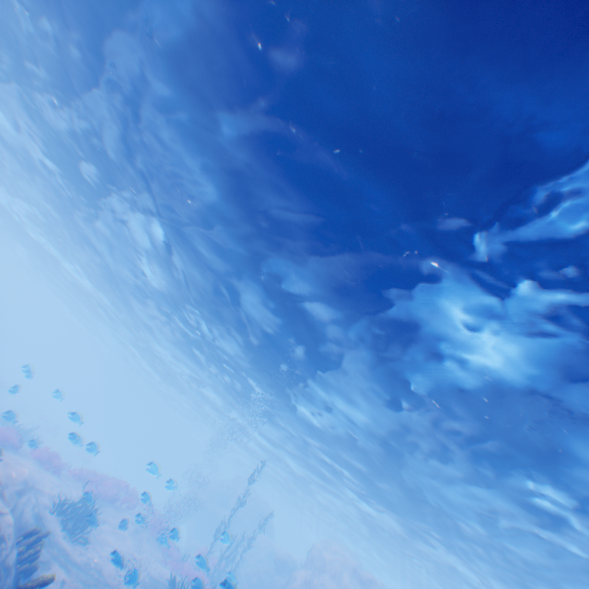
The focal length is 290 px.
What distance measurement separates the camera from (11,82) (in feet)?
47.7

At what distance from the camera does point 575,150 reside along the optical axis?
202 inches

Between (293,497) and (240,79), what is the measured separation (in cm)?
5220

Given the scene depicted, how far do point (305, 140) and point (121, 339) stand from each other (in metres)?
44.2

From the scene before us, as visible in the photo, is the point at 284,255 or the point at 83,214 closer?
the point at 284,255

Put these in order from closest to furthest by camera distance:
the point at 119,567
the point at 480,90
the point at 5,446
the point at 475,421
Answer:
the point at 480,90 < the point at 475,421 < the point at 119,567 < the point at 5,446

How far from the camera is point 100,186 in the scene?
16141 mm

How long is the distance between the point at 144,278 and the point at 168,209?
9513 mm

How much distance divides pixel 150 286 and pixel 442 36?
21576 mm

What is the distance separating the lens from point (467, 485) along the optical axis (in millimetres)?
14148

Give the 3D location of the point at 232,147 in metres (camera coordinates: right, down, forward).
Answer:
(-1.97, -4.65, 9.34)

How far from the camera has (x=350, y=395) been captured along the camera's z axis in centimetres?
1506

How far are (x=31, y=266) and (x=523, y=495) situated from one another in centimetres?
6390

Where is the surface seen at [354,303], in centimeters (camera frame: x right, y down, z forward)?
(218, 32, 1063)

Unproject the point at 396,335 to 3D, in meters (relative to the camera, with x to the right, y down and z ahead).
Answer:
(3.61, 1.46, 10.47)

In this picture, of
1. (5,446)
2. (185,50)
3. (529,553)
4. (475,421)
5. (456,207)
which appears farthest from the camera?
(5,446)

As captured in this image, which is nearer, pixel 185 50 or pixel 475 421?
pixel 185 50

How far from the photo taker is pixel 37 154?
59.9ft

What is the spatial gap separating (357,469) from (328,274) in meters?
17.6

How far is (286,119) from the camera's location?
304 inches

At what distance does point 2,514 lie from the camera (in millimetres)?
5988

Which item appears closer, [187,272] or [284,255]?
[284,255]

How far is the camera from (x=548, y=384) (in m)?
8.27
